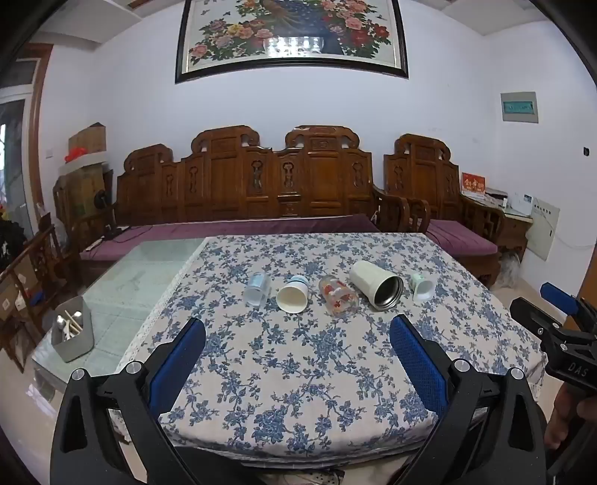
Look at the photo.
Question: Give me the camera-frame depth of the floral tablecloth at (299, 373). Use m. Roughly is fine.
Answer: 0.37 m

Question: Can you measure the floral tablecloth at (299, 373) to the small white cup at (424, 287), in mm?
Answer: 383 mm

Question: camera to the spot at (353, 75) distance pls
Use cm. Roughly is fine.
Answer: 128 cm

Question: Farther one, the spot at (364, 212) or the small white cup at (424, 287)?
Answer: the spot at (364, 212)

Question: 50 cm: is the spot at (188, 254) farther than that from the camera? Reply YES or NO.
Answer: YES

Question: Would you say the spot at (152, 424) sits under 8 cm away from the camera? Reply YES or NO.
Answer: YES

